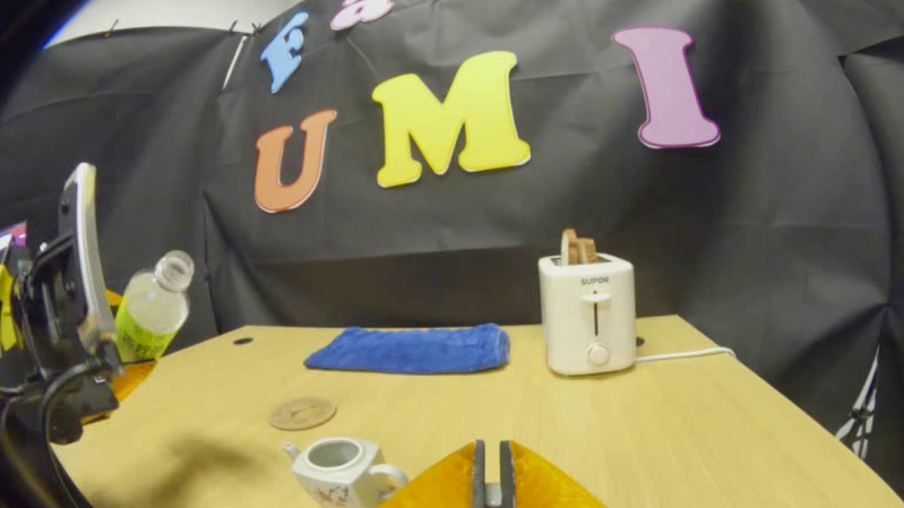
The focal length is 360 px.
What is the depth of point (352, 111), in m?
0.791
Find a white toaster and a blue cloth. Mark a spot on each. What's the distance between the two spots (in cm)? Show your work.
White toaster: pixel (588, 292), depth ≈ 45.4 cm
Blue cloth: pixel (442, 349), depth ≈ 59.3 cm
Gap across the image ≈ 23.8 cm
Depth gap = 59.3 - 45.4 = 13.9 cm
Distance = √(gap across the image² + depth gap²) = √(23.8² + 13.9²) = 27.6 cm
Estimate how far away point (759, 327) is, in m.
0.574
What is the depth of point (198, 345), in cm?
70.8
